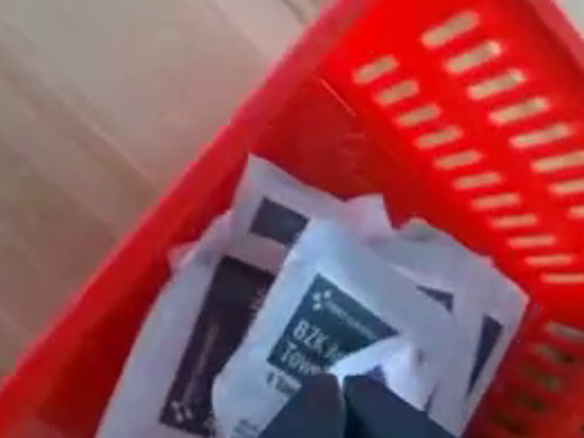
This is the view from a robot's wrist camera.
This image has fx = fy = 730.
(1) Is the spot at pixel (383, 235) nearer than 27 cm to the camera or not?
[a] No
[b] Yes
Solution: b
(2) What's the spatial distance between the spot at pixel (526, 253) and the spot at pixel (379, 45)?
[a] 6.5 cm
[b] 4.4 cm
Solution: a
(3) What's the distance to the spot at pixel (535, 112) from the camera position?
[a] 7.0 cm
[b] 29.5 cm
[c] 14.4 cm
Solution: c
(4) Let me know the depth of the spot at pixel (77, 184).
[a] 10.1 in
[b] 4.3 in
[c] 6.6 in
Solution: c
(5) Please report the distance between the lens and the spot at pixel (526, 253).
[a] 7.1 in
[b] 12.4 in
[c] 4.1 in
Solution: a
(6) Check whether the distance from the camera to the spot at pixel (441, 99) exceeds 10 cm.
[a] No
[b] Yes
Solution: b
